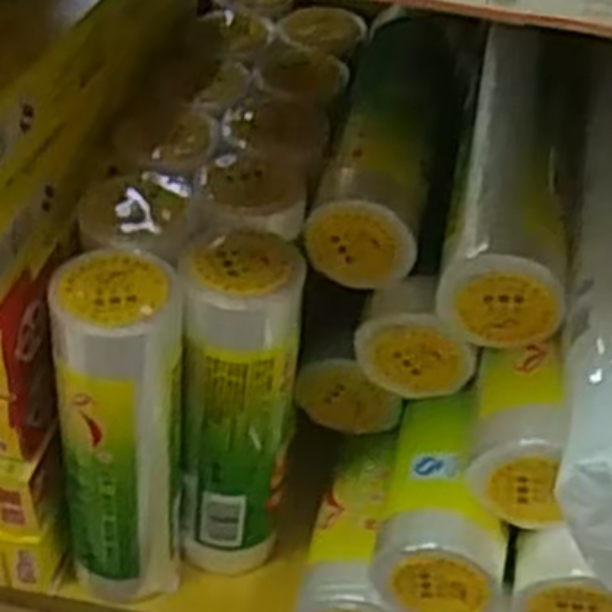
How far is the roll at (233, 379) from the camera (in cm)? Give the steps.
Edge pixels: (242, 227), (242, 572)
Actual size: about 17.8 cm
Size in the image = 572 - 227 = 345 px
Focal length: about 1140 px
Distance from the camera = focal length * actual size / size in the image = 1140 * 17.8 / 345 = 58.8 cm
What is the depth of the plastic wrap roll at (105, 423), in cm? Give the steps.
Edge pixels: (114, 248), (114, 600)
Actual size: about 17.7 cm
Size in the image = 600 - 248 = 352 px
Distance from the camera = focal length * actual size / size in the image = 1140 * 17.7 / 352 = 57.3 cm
